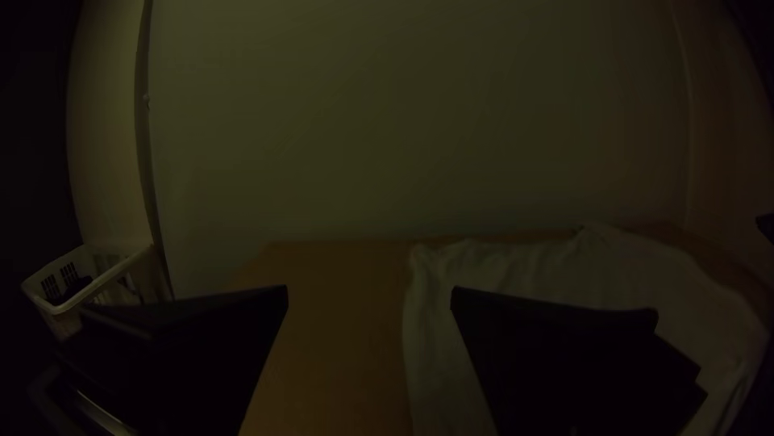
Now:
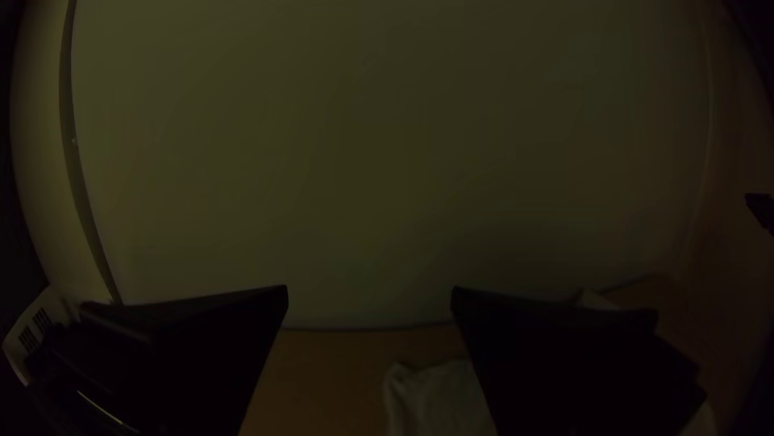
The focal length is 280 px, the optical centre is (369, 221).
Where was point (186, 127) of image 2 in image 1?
[259, 67]
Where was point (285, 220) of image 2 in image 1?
[328, 132]
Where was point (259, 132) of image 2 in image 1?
[314, 69]
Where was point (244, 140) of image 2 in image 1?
[303, 75]
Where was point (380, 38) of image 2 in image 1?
[394, 12]
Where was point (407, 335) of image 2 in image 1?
[427, 238]
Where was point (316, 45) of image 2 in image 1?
[354, 17]
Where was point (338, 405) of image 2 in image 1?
[364, 273]
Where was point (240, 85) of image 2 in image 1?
[302, 41]
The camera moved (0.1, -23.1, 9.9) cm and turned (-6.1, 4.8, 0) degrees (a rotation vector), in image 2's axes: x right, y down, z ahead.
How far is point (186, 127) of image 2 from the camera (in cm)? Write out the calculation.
Match in image 1: (259, 67)
Lens distortion: too large to triangulate
Depth ≈ 33.0 cm
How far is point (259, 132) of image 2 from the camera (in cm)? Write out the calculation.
Match in image 1: (314, 69)
Lens distortion: too large to triangulate
Depth ≈ 34.5 cm
